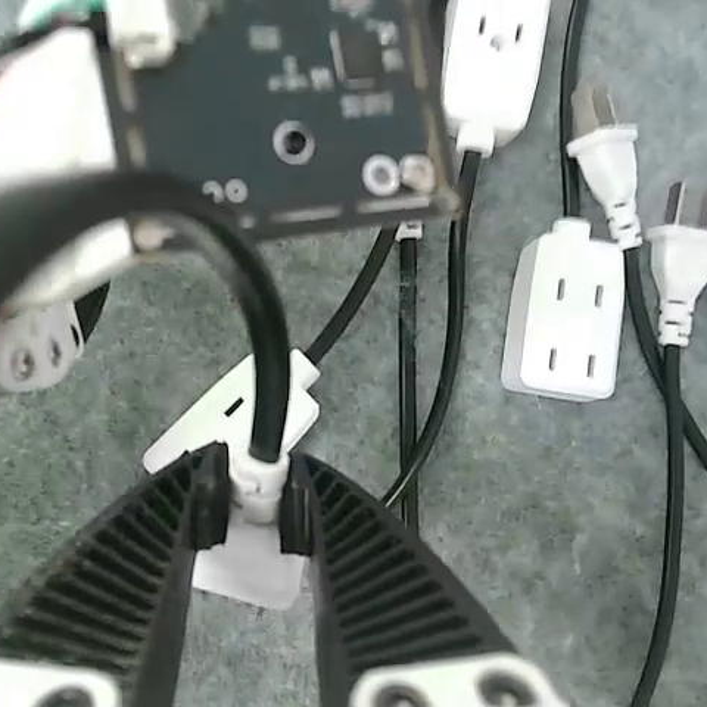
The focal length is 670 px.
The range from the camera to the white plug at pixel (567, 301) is 22.3 cm.
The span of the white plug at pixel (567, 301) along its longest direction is 6.0 cm.
